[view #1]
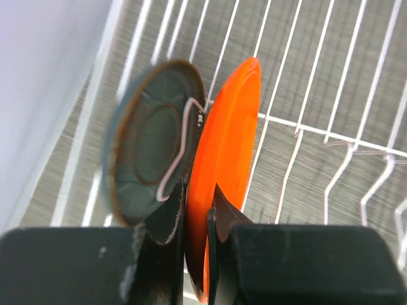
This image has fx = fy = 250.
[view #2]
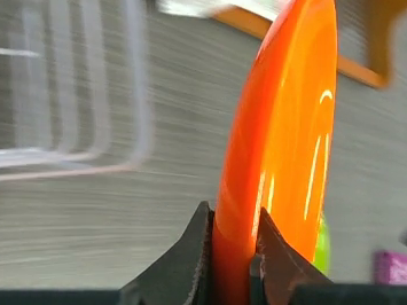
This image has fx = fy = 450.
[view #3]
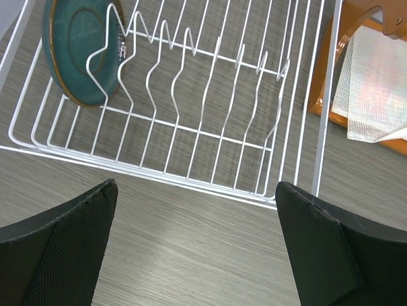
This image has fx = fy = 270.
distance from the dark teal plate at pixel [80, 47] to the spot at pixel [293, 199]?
264 millimetres.

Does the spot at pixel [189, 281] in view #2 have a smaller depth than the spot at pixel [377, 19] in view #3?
Yep.

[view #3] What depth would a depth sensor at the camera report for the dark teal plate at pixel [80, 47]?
275 millimetres.

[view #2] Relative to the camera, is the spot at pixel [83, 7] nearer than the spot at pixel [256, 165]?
Nope.

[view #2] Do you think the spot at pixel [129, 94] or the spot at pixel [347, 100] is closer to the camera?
The spot at pixel [129, 94].

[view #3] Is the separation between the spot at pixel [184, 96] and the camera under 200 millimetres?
Nope.

